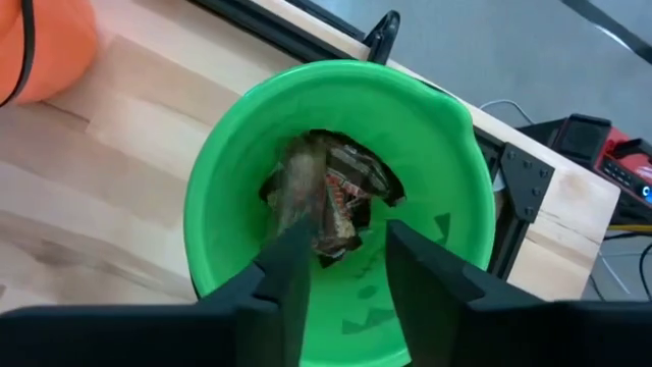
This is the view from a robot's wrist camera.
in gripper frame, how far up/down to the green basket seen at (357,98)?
33 mm up
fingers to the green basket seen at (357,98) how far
111 mm
